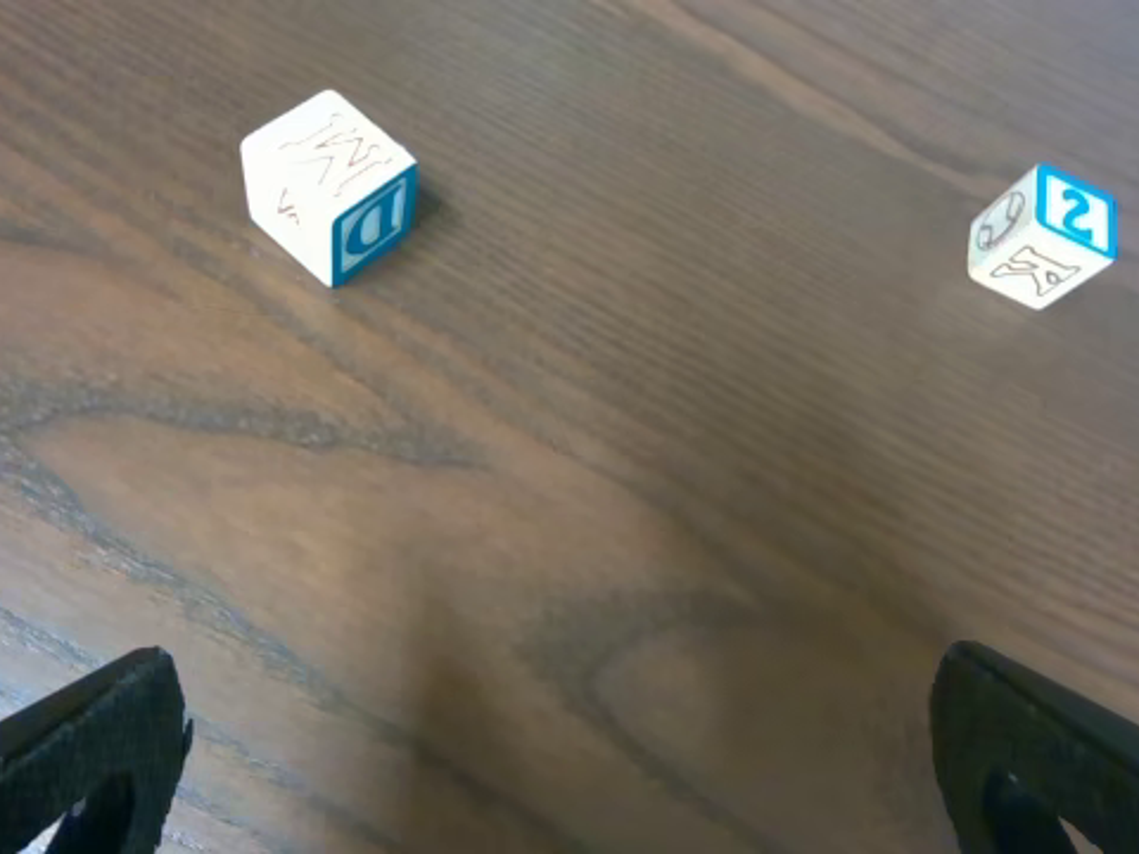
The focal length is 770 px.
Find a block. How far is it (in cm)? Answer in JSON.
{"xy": [1045, 233], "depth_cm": 23.8}
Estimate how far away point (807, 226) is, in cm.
25.4
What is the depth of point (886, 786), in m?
0.184
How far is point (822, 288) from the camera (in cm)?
24.5
